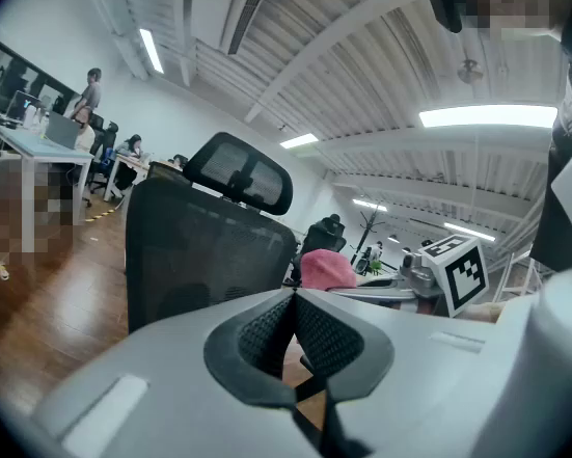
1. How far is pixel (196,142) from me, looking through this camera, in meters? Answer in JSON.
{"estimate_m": 2.96}
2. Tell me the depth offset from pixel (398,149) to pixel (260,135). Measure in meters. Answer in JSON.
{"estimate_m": 1.62}
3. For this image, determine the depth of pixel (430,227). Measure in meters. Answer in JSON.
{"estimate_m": 3.49}
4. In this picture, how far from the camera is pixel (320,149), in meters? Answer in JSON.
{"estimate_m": 3.28}
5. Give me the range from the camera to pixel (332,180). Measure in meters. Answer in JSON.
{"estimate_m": 4.59}
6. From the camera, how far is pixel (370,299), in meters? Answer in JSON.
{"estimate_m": 0.15}
